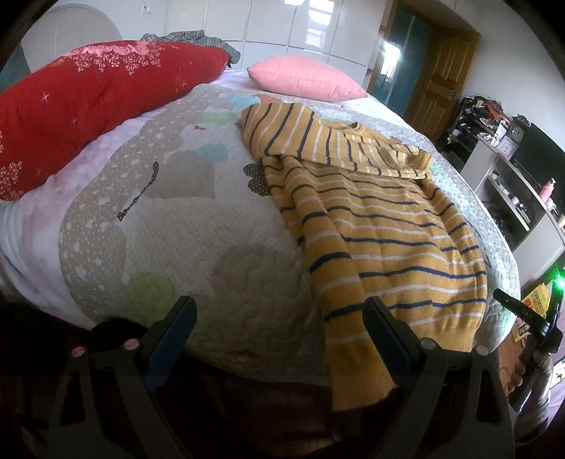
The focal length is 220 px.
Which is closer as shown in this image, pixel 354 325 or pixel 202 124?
pixel 354 325

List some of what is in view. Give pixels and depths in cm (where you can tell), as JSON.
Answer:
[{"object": "red quilt", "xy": [88, 102]}, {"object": "quilted bed cover", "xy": [170, 226], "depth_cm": 18.4}, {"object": "pink pillow", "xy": [307, 78], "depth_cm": 53.8}]

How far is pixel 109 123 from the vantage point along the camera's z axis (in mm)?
306

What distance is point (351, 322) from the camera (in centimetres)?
13.0

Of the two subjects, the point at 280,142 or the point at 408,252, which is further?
the point at 280,142

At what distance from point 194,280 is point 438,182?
507 millimetres

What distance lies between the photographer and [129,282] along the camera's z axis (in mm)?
150

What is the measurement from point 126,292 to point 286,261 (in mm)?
146

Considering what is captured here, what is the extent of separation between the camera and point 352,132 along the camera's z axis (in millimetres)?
407

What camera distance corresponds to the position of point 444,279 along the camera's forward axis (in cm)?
19.9

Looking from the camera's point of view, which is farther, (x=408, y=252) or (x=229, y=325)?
(x=408, y=252)

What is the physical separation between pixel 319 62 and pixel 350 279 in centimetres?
74.3

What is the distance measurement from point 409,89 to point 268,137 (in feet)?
10.996

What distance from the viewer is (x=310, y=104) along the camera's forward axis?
533mm

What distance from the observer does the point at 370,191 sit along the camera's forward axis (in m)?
0.269

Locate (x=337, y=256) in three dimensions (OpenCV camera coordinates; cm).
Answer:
(4.2, 1.5, 15.6)

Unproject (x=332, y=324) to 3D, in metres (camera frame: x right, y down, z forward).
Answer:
(0.036, 0.060, 0.137)

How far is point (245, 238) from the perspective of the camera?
0.630ft
